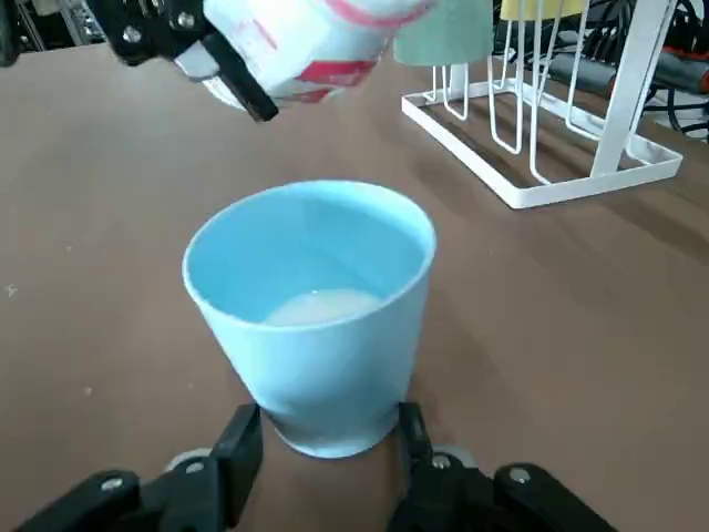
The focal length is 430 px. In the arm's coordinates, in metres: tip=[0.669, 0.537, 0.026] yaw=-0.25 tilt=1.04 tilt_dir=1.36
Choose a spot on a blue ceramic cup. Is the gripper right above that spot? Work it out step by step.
Blue ceramic cup: pixel (312, 313)
Where the gripper would land: (337, 445)
Offset right in the picture ≈ -0.006 m
Offset up in the picture ≈ 0.033 m
Picture right, in the arm's axes = (cos(yaw), sin(yaw)) = (cos(-0.25), sin(-0.25)) = (0.969, -0.247)
Picture up, in the arm's axes = (-sin(yaw), cos(yaw)) = (0.247, 0.969)
Move = offset right × picture right + offset up × picture up = -0.006 × (0.969, -0.247) + 0.033 × (0.247, 0.969) = (0.002, 0.033) m
Target = tip + move = (0.669, 0.537) + (0.002, 0.033) = (0.671, 0.570) m
Distance to move = √(0.002² + 0.033²) = 0.033 m
Lined up (within 0.02 m)? 0.033 ≥ 0.02, so no
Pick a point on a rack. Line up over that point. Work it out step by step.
Rack: pixel (532, 144)
Where the gripper would land: (337, 445)
Offset right in the picture ≈ 0.134 m
Offset up in the picture ≈ 0.201 m
Picture right, in the arm's axes = (cos(yaw), sin(yaw)) = (cos(-0.25), sin(-0.25)) = (0.969, -0.247)
Picture up, in the arm's axes = (-sin(yaw), cos(yaw)) = (0.247, 0.969)
Move = offset right × picture right + offset up × picture up = 0.134 × (0.969, -0.247) + 0.201 × (0.247, 0.969) = (0.179, 0.162) m
Target = tip + move = (0.669, 0.537) + (0.179, 0.162) = (0.848, 0.699) m
Distance to move = √(0.179² + 0.162²) = 0.241 m
Lined up before the move (within 0.02 m)? 0.241 ≥ 0.02, so no
